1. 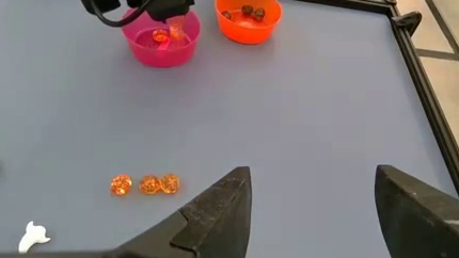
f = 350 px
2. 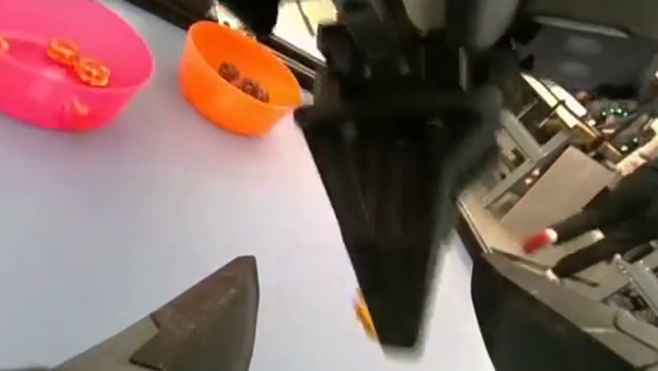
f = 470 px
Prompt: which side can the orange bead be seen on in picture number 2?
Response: left

